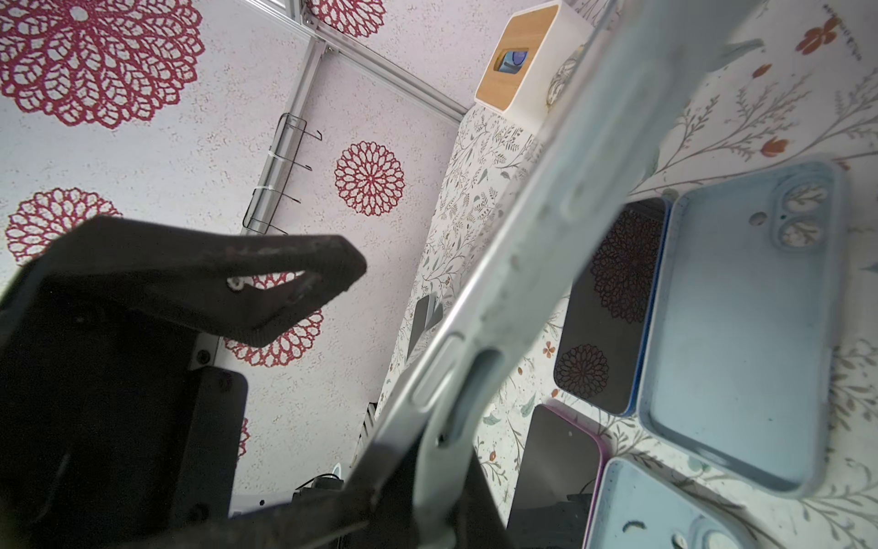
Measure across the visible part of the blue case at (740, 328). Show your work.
True size ≈ 15.4 cm
Opposite edges: (727, 471), (756, 173)
Size in pixels = sqrt((756 - 727)^2 + (471 - 173)^2) = 299 px
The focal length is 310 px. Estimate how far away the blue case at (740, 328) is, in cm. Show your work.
Depth = focal length * true size / size in pixels = 310 * 15.4 / 299 = 16.0 cm
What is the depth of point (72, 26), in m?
0.556
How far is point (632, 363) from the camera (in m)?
0.207
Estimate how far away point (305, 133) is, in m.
0.703
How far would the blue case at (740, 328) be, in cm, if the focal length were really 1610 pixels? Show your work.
Depth = focal length * true size / size in pixels = 1610 * 15.4 / 299 = 82.9 cm
